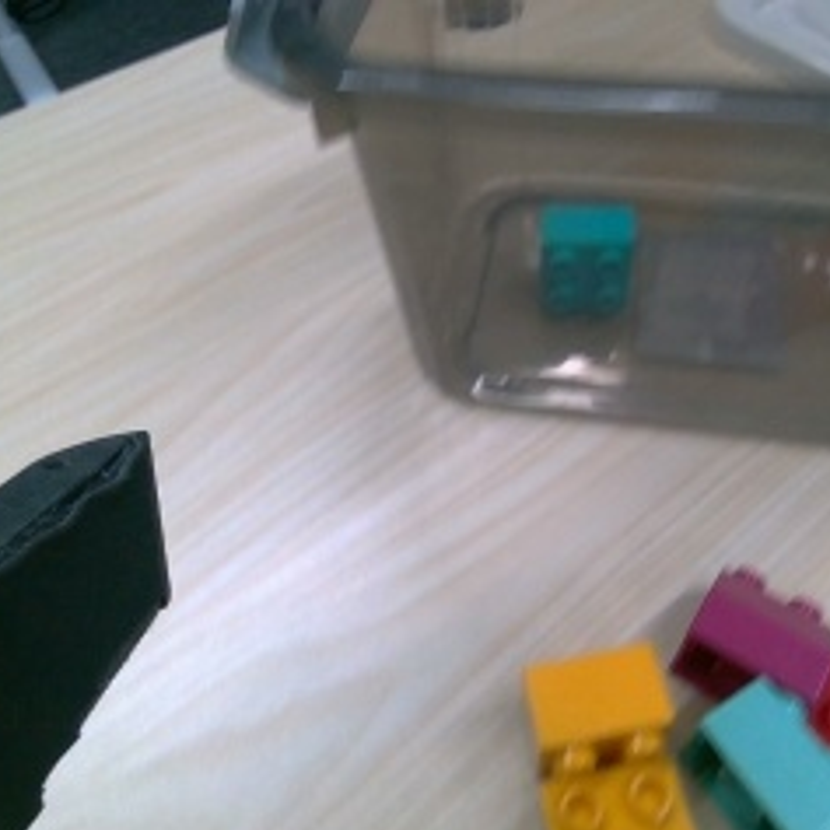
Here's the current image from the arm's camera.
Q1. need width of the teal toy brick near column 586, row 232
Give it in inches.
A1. 0.9in

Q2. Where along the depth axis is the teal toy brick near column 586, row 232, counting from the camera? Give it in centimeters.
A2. 18.0cm

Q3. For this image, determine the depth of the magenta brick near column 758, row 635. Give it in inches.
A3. 7.1in

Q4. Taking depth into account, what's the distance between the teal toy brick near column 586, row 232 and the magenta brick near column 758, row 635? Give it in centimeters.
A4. 10.4cm

